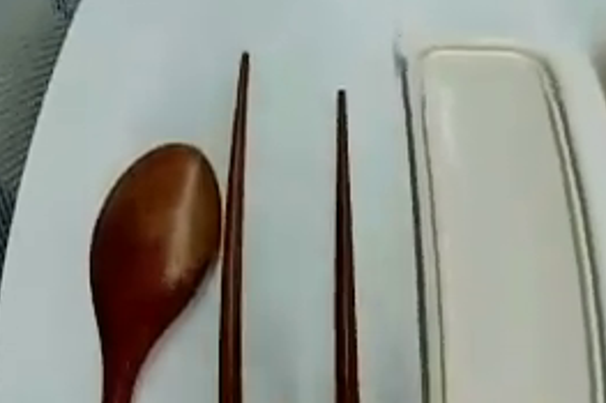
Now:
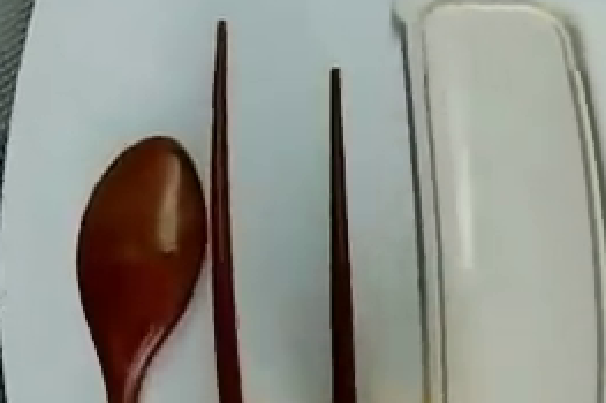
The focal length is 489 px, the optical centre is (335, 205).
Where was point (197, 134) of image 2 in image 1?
[215, 149]
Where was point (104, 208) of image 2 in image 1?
[123, 203]
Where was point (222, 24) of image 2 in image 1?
[246, 56]
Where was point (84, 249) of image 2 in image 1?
[98, 243]
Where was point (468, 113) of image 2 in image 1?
[461, 142]
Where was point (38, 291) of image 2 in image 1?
[42, 284]
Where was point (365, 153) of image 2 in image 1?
[368, 172]
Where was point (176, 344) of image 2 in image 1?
[177, 339]
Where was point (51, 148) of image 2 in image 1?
[73, 154]
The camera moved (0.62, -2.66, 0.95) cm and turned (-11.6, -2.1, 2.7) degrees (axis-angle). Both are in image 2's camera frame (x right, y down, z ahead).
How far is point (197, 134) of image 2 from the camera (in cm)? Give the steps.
Match in image 1: (215, 149)
Lens distortion: small
With the camera's turn undone = (215, 149) rotated by (11.6, 2.1, -2.7) degrees = (224, 51)
Disparity in y = 51 − 134 = -83 px
Pixels from centre = 51 − 205 = -154 px
Depth = (focal length × move down − pixels from centre × move ahead) / disparity = (489 × (-2.66) − (-154) × 0.95) / (-83) = (-1300.74 − (-146.3)) / (-83) = -1154.44 / (-83) = 13.9 cm
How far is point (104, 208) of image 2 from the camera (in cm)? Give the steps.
Match in image 1: (123, 203)
Lens distortion: too large to triangulate
Estimated depth ≈ 13.0 cm
